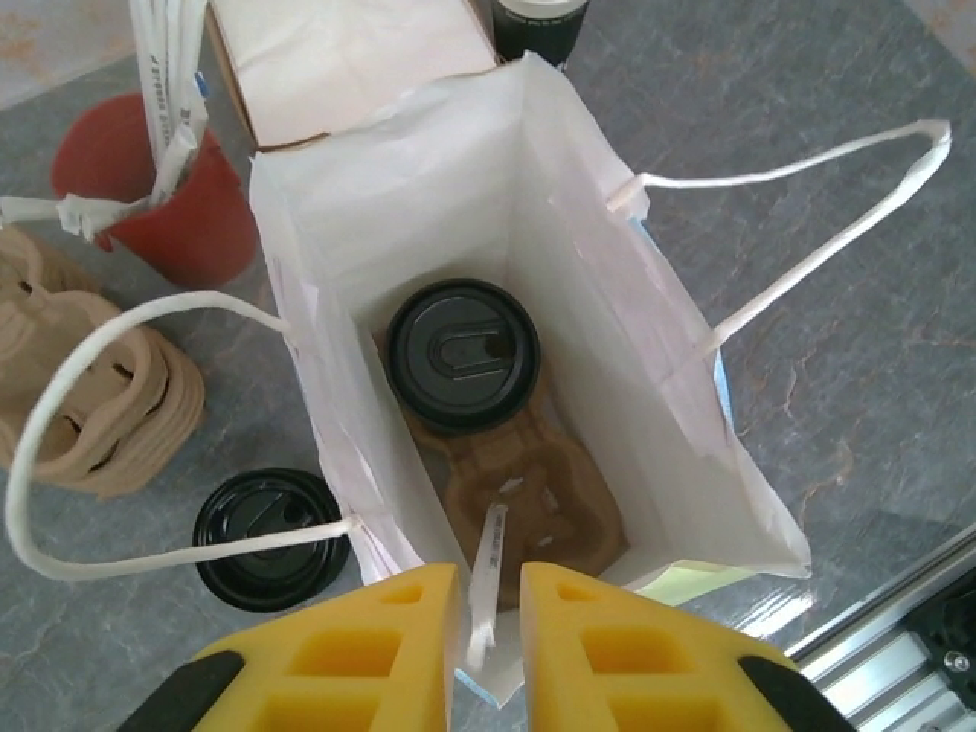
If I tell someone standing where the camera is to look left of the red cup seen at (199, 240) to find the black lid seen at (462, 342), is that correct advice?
No.

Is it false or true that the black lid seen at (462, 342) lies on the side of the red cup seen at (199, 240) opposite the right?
False.

